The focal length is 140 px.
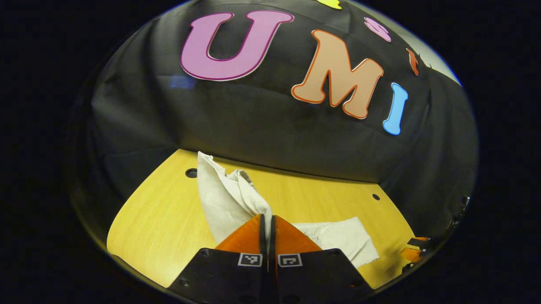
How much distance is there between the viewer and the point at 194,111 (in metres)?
0.36

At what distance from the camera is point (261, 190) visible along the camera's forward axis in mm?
422

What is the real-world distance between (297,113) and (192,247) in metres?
0.46

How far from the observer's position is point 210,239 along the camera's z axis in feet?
0.74

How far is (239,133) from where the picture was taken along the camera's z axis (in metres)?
0.42

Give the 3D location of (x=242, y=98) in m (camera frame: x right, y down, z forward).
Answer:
(-0.077, -0.167, 0.350)

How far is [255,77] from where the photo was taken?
0.32 metres

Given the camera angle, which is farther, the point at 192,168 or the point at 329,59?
the point at 192,168

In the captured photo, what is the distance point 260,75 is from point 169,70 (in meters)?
0.28

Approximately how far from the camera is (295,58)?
0.29 m

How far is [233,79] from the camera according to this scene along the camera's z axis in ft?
1.03

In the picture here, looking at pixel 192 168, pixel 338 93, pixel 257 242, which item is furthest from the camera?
pixel 192 168

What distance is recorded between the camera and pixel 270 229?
0.10 meters

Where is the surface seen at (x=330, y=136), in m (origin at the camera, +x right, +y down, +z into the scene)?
(0.201, -0.060, 0.438)

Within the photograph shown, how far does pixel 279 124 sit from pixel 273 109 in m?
0.05

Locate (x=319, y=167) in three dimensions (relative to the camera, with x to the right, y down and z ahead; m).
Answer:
(0.189, 0.069, 0.518)

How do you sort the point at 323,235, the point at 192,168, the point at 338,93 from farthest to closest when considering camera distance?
1. the point at 192,168
2. the point at 338,93
3. the point at 323,235

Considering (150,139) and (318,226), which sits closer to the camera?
(318,226)

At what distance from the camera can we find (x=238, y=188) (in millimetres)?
157

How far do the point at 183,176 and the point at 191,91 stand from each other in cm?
29.7

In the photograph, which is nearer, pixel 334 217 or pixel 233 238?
pixel 233 238

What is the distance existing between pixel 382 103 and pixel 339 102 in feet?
0.71

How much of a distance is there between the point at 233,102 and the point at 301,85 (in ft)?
0.64
